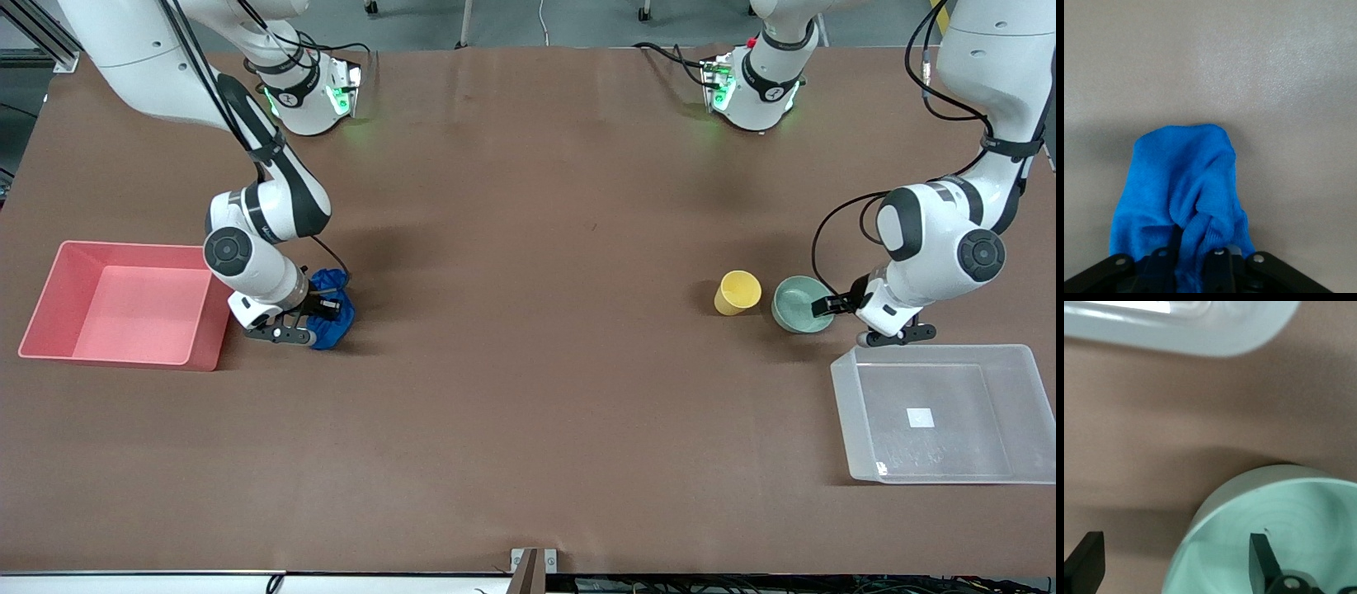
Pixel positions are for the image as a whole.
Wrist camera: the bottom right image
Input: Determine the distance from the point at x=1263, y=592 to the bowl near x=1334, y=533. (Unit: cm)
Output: 7.3 centimeters
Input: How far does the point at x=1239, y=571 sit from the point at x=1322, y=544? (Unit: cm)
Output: 4.7 centimeters
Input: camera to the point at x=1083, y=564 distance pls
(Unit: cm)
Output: 12.9 centimeters
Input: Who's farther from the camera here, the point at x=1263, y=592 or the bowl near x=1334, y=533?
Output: the bowl near x=1334, y=533
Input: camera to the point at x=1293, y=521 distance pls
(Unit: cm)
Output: 17.8 centimeters
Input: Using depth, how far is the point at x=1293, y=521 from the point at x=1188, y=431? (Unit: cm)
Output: 7.2 centimeters
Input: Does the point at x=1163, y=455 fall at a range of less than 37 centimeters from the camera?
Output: yes
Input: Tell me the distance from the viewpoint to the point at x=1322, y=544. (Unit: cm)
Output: 18.3 centimeters
